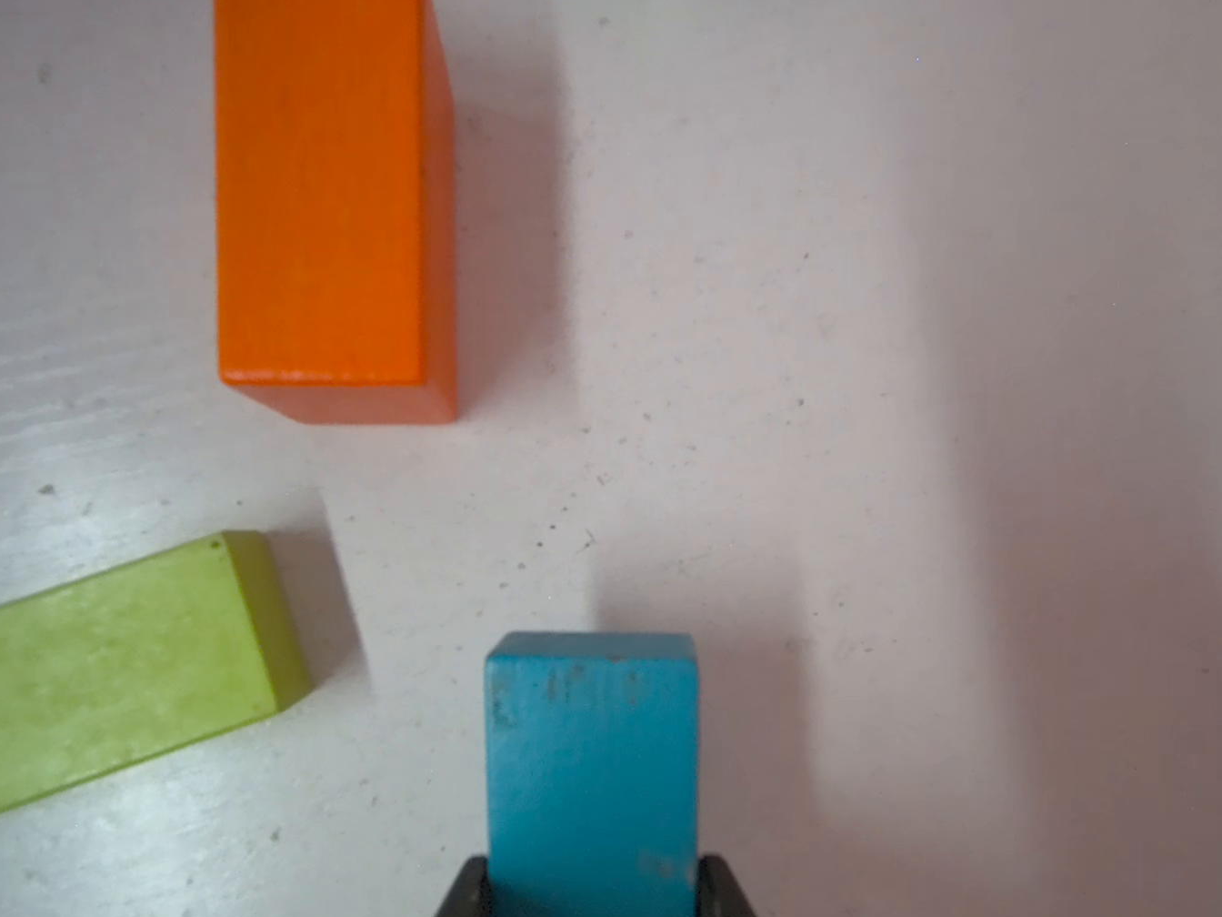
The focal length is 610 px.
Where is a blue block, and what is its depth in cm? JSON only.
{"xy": [589, 700], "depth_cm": 8.3}
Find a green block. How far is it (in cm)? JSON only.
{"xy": [153, 654], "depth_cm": 9.9}
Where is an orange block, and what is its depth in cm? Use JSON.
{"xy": [335, 94], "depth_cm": 8.8}
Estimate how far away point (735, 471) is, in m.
0.122
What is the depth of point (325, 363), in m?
0.089
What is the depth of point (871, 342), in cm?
12.5
